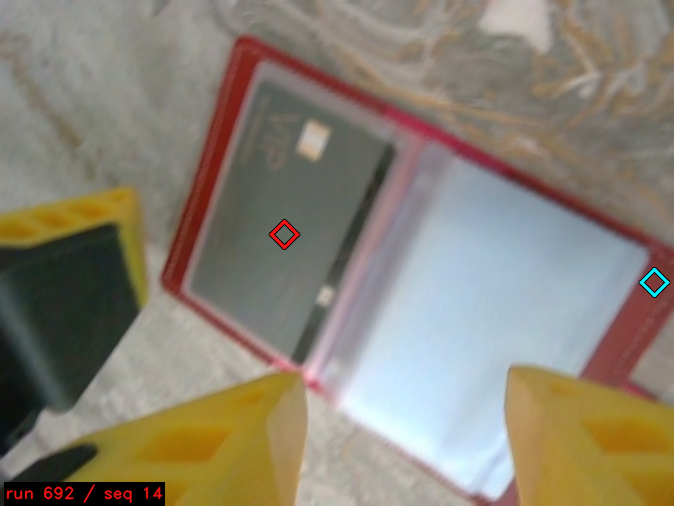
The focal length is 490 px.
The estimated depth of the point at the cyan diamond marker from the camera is 13.7 centimeters.
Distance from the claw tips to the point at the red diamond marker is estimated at 9.7 centimeters.
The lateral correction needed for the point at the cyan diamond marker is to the right.
